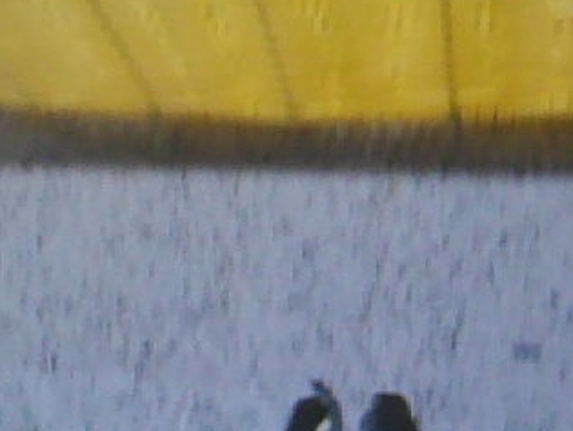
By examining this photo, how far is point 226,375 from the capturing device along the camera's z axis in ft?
0.639

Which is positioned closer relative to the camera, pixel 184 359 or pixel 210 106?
pixel 184 359

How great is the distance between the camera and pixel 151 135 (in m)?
0.283

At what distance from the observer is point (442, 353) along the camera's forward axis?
0.189 metres

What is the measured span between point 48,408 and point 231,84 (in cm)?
10.4

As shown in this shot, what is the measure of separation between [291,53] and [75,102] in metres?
0.080

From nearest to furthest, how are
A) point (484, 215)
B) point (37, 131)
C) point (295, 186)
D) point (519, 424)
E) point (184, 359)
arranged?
point (519, 424) → point (184, 359) → point (484, 215) → point (295, 186) → point (37, 131)

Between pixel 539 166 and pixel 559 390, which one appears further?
pixel 539 166

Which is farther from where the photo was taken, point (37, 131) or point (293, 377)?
point (37, 131)

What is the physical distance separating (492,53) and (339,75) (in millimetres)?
42

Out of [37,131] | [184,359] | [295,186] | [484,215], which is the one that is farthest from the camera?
[37,131]

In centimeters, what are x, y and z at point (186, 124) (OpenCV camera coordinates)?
(-3.2, -2.9, 28.5)

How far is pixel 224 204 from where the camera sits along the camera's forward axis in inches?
9.71

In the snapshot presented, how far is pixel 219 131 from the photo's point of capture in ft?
0.917

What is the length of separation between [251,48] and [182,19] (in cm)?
1.9

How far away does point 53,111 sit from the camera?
0.301 metres

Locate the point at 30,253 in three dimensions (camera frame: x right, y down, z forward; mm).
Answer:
(-67, 10, 240)

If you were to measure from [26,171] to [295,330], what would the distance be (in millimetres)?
115

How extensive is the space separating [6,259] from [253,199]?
67mm

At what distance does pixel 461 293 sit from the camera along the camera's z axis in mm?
203

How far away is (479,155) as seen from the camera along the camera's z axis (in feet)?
0.810

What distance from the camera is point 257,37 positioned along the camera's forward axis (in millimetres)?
231

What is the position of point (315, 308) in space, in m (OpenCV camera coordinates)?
(0.007, 0.022, 0.207)
